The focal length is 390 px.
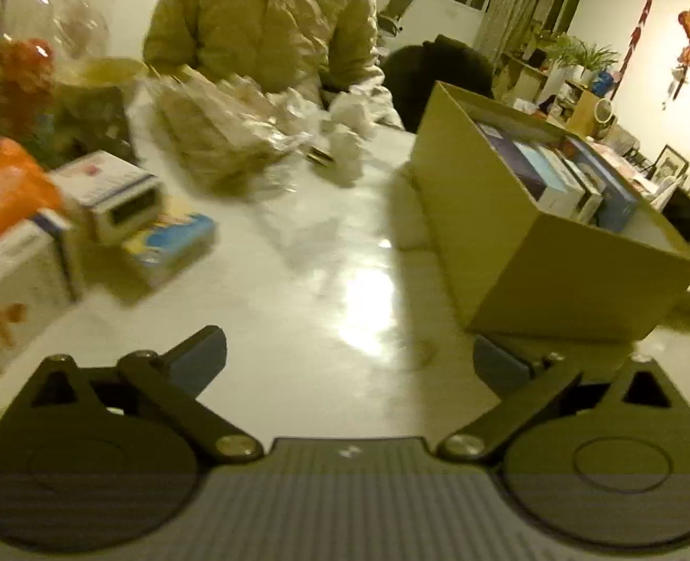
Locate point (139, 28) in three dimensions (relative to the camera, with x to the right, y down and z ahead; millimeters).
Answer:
(-535, -627, 739)

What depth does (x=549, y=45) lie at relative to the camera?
10.185 feet

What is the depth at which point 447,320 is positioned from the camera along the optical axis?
0.29m

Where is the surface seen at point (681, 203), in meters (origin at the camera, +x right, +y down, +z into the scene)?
(1.953, -0.384, 1.595)

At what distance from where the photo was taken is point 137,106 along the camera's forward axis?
410 mm

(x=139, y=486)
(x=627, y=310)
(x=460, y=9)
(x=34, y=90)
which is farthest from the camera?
(x=460, y=9)

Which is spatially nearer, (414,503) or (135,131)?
(414,503)

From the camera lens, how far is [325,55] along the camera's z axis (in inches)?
26.42

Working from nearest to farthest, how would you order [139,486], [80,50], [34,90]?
[139,486] → [34,90] → [80,50]

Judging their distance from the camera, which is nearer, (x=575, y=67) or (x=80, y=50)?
(x=80, y=50)

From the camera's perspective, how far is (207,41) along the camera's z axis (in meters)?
0.58

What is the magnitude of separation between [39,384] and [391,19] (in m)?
4.53

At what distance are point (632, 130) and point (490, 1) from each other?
2.66m

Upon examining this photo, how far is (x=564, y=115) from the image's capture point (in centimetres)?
293.6

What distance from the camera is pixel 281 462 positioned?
0.06m

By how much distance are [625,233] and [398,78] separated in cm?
77.4

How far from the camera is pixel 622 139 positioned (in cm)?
239.8

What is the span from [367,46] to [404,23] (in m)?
4.00

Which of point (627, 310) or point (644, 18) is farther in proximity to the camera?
point (644, 18)

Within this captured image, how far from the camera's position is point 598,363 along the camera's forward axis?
0.29 m

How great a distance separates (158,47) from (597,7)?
13.660 feet

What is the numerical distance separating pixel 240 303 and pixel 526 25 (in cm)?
527.5

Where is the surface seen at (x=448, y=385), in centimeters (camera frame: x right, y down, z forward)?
(6.9, 7.1, 24.8)
